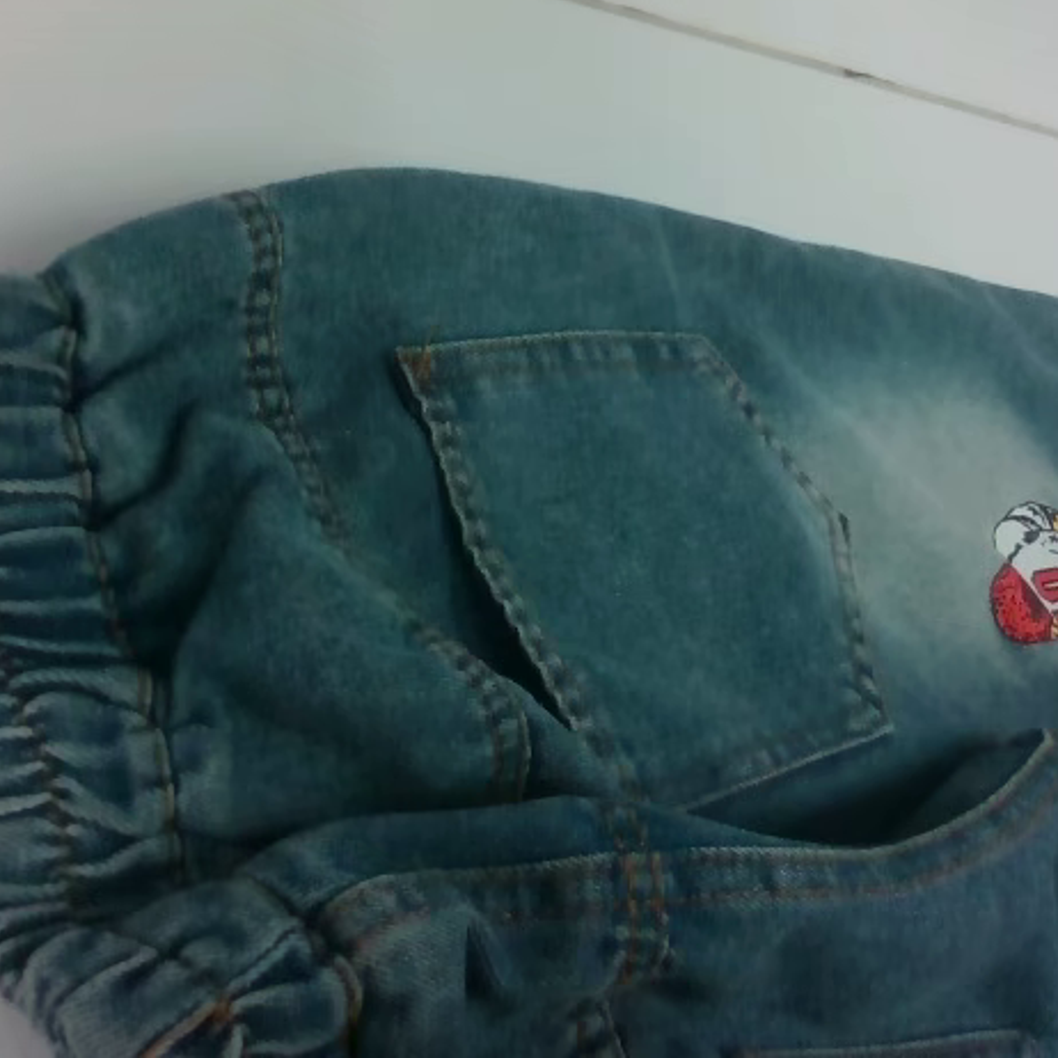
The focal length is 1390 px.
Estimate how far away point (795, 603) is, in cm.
34.6
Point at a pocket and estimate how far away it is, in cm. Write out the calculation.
Position in the image: (660, 555)
Edges: (581, 335), (748, 784)
Apparent size = sqrt((748 - 581)^2 + (784 - 335)^2) = 479 px
True size: about 11.4 cm
Distance = focal length * true size / apparent size = 1390 * 11.4 / 479 = 33.1 cm
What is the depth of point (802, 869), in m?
0.277
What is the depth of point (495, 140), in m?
0.372
